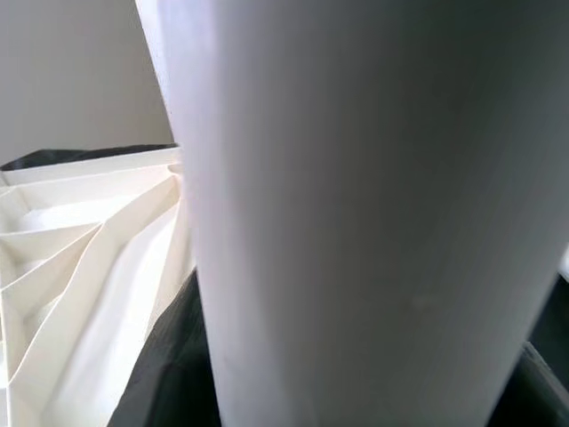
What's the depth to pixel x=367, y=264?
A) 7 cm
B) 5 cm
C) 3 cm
B
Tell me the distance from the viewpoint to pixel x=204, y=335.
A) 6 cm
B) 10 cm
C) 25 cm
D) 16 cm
A
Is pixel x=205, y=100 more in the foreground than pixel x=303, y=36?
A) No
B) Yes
A
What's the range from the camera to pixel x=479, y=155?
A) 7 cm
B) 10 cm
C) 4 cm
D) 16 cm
C
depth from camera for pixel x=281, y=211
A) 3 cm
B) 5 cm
B
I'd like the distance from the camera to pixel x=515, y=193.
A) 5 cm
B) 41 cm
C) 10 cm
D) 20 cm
A
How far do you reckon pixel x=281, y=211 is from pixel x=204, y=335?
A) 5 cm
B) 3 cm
B
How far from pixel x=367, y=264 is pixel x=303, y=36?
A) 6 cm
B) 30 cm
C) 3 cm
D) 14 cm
C
